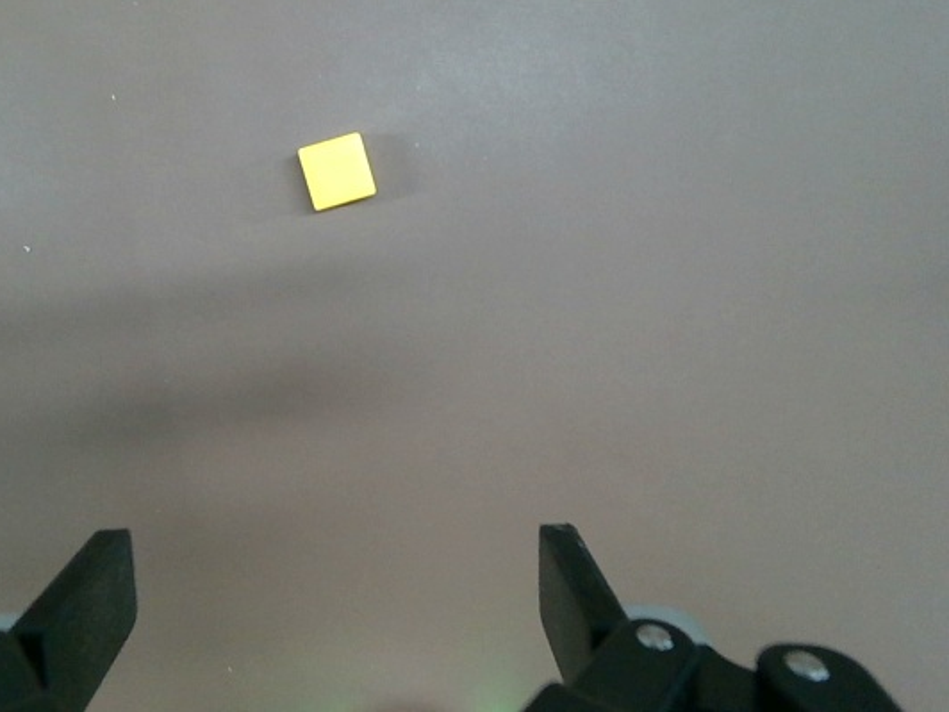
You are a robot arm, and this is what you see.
Operator: how much to move the arm left or right and up or down so it lines up with the yellow block at pixel [336, 168]
[A] right: 0.022 metres, up: 0.108 metres
[B] right: 0.022 metres, down: 0.108 metres
[C] left: 0.022 metres, down: 0.108 metres
[D] left: 0.022 metres, up: 0.108 metres
Robot: [D] left: 0.022 metres, up: 0.108 metres
Operator: Where along the depth axis is the yellow block at pixel [336, 168], counting from the camera?
[A] 0.552 metres
[B] 0.302 metres
Robot: [A] 0.552 metres
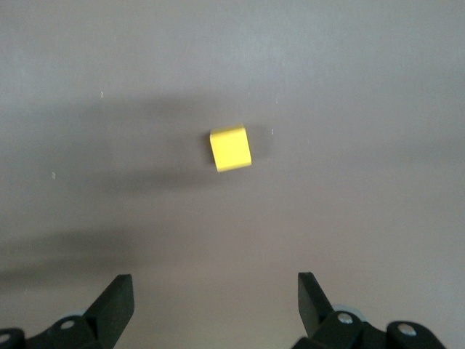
Operator: how much to move the arm left or right and up or down so it lines up with the yellow block at pixel [229, 143]
[A] right: 0.007 metres, down: 0.077 metres
[B] right: 0.007 metres, up: 0.077 metres
Robot: [B] right: 0.007 metres, up: 0.077 metres
Operator: Where along the depth axis is the yellow block at pixel [229, 143], counting from the camera?
[A] 0.222 metres
[B] 0.388 metres
Robot: [B] 0.388 metres
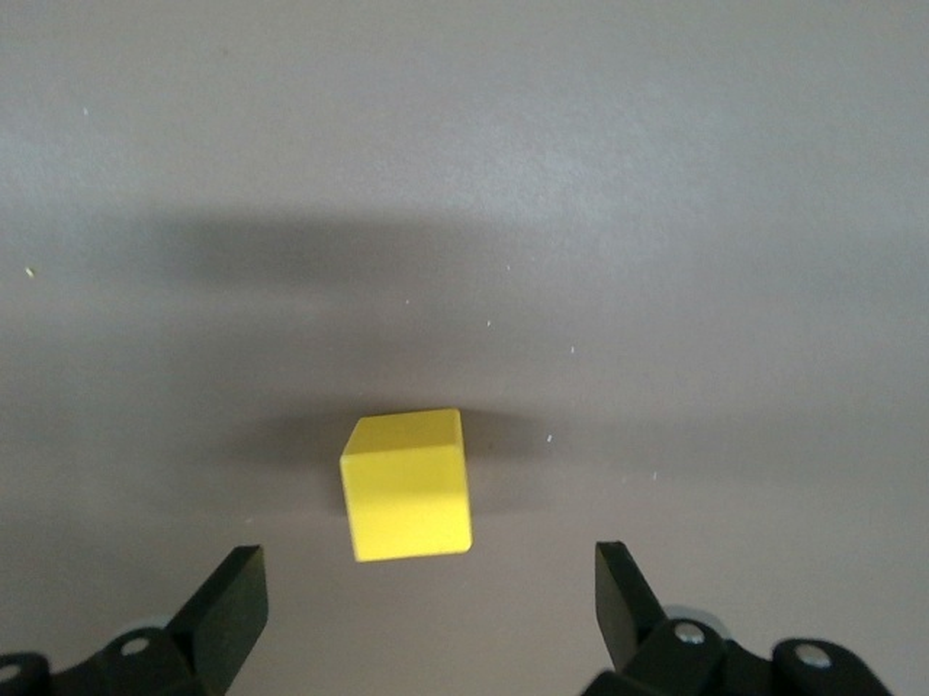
Operator: how much to move the arm left or right and up or down so it lines up with the yellow block at pixel [404, 479]
Robot: left: 0.014 metres, up: 0.001 metres
Operator: Where along the depth axis is the yellow block at pixel [404, 479], counting from the camera?
[A] 0.225 metres
[B] 0.418 metres
Robot: [A] 0.225 metres
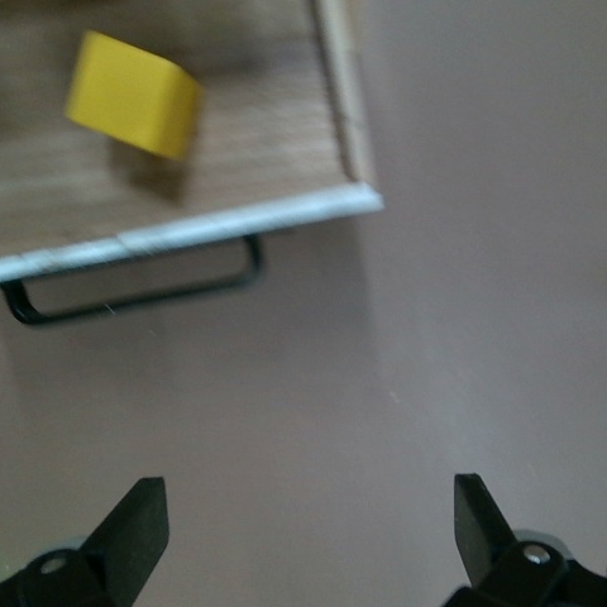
Operator: how much to move the arm left or right and up or down so it lines up with the thin black handle at pixel [18, 300]
[A] right: 0.283 metres, down: 0.032 metres
[B] left: 0.283 metres, down: 0.032 metres
[C] right: 0.283 metres, up: 0.032 metres
[D] left: 0.283 metres, up: 0.032 metres
Robot: [D] left: 0.283 metres, up: 0.032 metres
Operator: Where along the depth axis is the yellow block at pixel [130, 94], counting from the camera?
[A] 0.270 metres
[B] 0.191 metres
[C] 0.135 metres
Robot: [A] 0.270 metres
